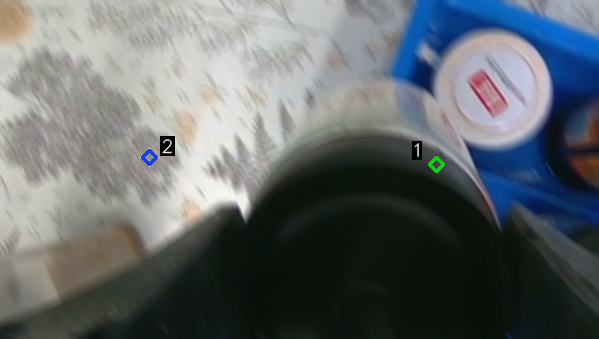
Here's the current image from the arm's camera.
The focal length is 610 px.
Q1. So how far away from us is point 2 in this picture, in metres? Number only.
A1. 0.423

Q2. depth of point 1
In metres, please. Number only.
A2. 0.123

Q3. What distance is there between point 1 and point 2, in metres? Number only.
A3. 0.326

